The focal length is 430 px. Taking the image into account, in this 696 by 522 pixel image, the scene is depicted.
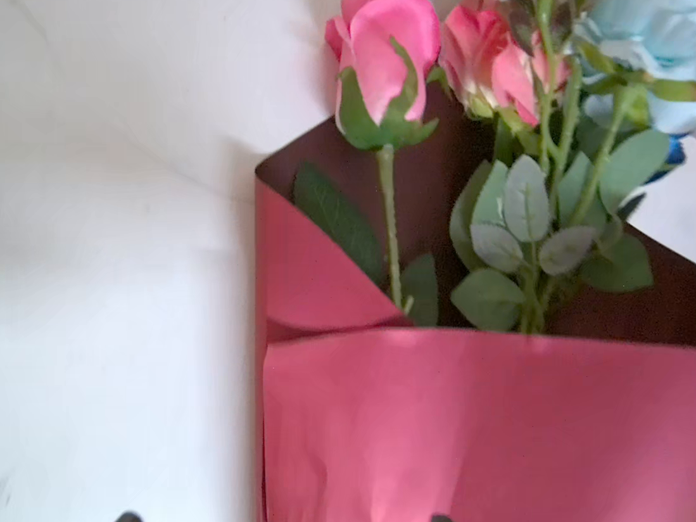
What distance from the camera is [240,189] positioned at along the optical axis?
185mm

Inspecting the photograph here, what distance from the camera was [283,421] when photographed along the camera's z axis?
0.177m

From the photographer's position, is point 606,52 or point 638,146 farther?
point 638,146

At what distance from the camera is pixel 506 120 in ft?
0.805

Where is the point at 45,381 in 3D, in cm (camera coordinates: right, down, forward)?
(-10.8, 4.0, 13.5)

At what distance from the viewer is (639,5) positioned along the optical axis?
206mm

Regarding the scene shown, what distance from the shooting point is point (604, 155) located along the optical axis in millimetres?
241

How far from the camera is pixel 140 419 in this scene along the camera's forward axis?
15.3 cm

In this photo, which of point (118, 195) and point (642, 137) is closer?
point (118, 195)

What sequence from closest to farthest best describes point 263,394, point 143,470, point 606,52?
1. point 143,470
2. point 263,394
3. point 606,52

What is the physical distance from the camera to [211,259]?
6.86 inches

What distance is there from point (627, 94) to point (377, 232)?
0.427ft

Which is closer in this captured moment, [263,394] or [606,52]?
[263,394]

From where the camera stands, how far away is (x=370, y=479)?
0.591 ft

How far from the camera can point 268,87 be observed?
19.6 centimetres

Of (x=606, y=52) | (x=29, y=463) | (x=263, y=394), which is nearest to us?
(x=29, y=463)

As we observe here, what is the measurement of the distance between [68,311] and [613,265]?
269 mm

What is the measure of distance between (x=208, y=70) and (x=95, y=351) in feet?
0.386

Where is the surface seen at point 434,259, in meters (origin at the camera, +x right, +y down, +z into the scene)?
(0.045, 0.000, 0.242)

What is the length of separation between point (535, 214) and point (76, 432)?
228mm

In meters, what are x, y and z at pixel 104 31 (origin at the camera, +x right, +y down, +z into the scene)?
(-0.094, -0.082, 0.158)

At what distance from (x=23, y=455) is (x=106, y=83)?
0.132m

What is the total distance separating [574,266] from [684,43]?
0.314ft
